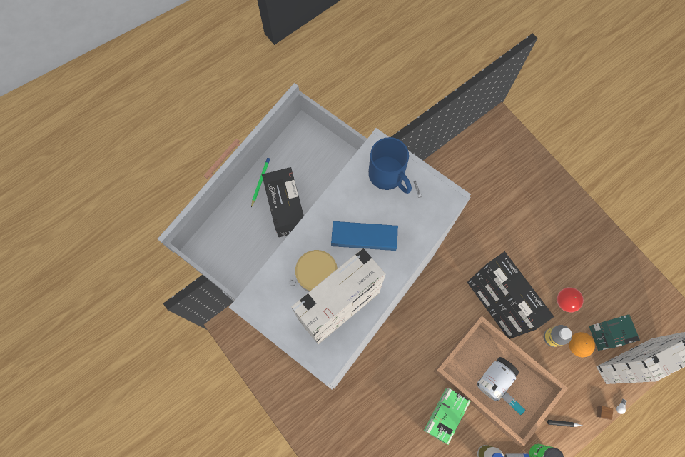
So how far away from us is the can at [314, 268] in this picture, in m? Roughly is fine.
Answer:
About 1.2 m
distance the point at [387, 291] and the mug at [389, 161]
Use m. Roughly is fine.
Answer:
About 0.3 m
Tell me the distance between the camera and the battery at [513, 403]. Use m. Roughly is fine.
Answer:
About 1.7 m
